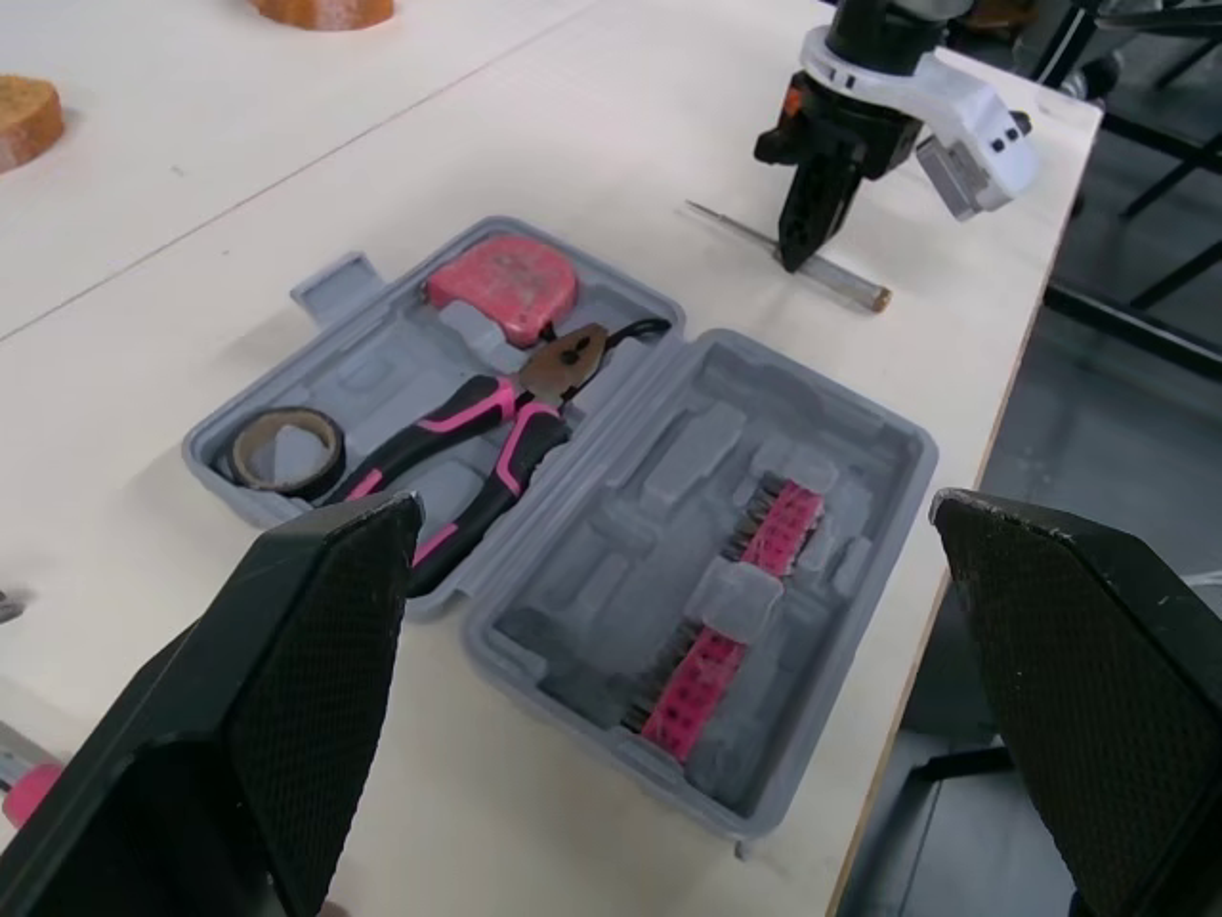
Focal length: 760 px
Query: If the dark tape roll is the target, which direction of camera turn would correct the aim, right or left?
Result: Left
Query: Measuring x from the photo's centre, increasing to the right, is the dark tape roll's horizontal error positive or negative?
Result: Negative
